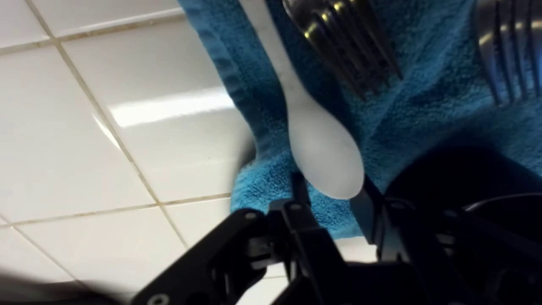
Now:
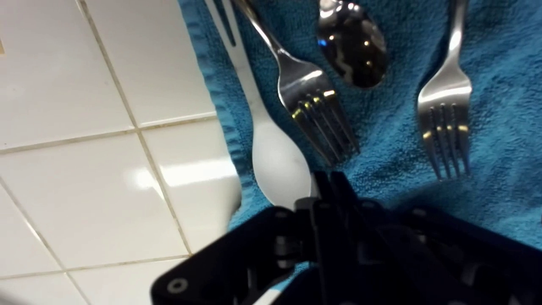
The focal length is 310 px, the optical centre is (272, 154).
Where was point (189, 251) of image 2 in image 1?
[156, 200]
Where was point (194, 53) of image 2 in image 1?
out of view
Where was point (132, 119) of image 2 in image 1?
[43, 25]
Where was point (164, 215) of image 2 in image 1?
[117, 159]
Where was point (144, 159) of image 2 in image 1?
[74, 85]
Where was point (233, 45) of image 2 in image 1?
out of view
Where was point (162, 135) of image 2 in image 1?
[92, 49]
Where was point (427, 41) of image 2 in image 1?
out of view
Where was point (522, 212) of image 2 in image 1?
out of view
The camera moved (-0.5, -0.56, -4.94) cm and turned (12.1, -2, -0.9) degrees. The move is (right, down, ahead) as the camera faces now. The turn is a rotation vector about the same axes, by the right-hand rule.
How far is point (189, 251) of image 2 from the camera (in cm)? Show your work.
Same point in image 1: (156, 200)
Lens distortion: small
With the camera's turn undone = (156, 200) rotated by (-12.1, 2, 0.9) degrees = (161, 267)
Shift in x = 161 − 189 = -28 px
Pixels from centre = 161 − 272 = -111 px
Depth = (focal length × move right − pixels from centre × move ahead) ÷ shift = (310 × (-0.5) − (-111) × (-4.94)) ÷ (-28) = (-155 − 548.34) ÷ (-28) = -703.34 ÷ (-28) = 25.1 cm
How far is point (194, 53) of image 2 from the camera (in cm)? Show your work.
Same point in image 1: out of view, so can't triangulate
Estimated depth ≈ 17.1 cm
